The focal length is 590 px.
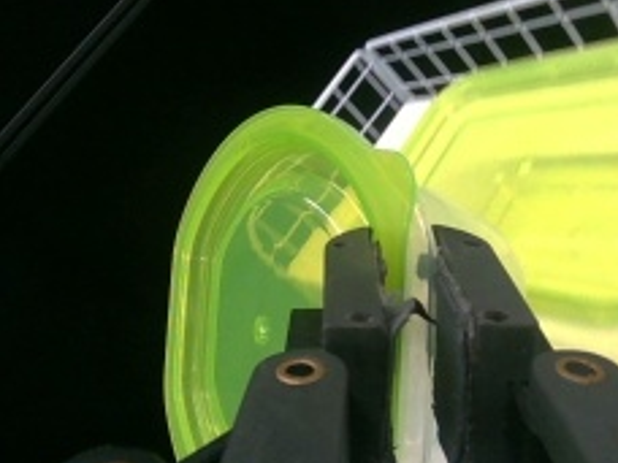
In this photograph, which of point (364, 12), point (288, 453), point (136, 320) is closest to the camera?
point (288, 453)

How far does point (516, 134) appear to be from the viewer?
238mm

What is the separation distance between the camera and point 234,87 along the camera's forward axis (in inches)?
48.69

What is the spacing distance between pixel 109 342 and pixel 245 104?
560 millimetres

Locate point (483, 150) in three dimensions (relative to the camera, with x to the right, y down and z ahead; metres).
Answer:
(0.075, -0.035, 0.247)

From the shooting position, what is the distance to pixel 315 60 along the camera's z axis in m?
1.306

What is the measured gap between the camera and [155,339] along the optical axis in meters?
1.249

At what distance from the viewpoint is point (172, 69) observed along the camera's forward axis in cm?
117.3

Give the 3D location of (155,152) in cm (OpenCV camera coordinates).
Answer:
(-29.9, -15.5, 118.8)

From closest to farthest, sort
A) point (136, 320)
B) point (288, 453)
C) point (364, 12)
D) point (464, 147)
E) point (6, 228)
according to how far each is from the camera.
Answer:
point (288, 453)
point (464, 147)
point (6, 228)
point (136, 320)
point (364, 12)

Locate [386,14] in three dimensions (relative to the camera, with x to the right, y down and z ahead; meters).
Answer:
(0.181, -0.502, 1.363)

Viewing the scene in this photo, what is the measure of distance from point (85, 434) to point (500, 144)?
1.186 metres

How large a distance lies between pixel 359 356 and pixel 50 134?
1.132 meters

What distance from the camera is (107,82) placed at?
112.5 centimetres

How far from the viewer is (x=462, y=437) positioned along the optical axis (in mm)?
81

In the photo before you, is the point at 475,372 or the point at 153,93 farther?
the point at 153,93

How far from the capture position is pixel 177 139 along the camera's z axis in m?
1.201

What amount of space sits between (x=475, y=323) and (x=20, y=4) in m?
1.187

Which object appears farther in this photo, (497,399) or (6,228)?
(6,228)

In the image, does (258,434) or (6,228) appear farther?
(6,228)

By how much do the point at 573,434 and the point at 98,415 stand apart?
1.289m

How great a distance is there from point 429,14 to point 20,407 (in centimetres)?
123.0

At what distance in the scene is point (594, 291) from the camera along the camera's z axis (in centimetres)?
14.5
